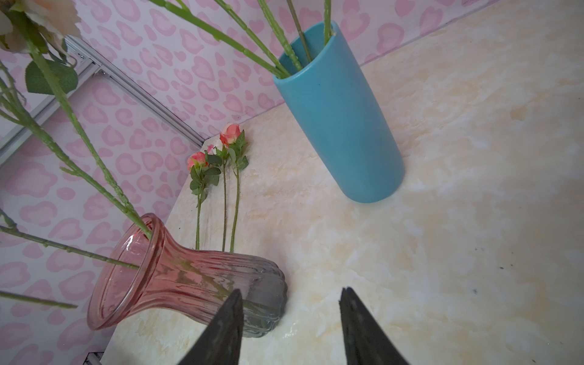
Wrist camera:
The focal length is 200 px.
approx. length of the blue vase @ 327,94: 21.9 cm
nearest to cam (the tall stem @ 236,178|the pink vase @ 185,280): the pink vase
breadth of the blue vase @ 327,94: 8.0 cm
